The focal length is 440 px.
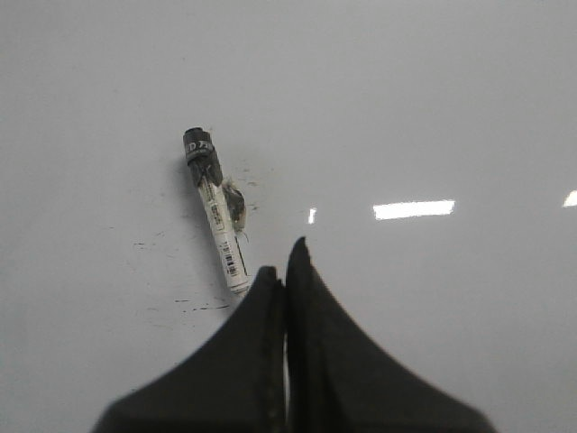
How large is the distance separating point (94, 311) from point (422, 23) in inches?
12.72

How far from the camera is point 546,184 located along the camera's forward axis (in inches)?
13.23

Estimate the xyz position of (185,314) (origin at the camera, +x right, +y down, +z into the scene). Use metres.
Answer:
(-0.072, 0.082, 0.309)

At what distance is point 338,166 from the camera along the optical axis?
327 mm

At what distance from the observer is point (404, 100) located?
1.105ft

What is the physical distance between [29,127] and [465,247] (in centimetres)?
33.1

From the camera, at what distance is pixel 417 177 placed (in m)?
0.33

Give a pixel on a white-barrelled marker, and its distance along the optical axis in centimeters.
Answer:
(217, 214), 28.7 centimeters

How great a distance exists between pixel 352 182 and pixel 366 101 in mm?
64

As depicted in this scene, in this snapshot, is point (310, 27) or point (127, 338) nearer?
point (127, 338)

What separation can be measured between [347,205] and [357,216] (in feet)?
0.04

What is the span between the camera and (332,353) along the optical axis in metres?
0.07

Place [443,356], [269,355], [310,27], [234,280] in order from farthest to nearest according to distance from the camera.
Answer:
[310,27]
[443,356]
[234,280]
[269,355]

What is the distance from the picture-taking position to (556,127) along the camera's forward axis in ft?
1.12

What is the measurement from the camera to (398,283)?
1.054 ft

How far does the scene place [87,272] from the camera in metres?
0.31

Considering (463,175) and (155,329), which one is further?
(463,175)

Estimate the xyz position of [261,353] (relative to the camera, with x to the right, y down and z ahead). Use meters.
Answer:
(-0.005, 0.026, 0.073)
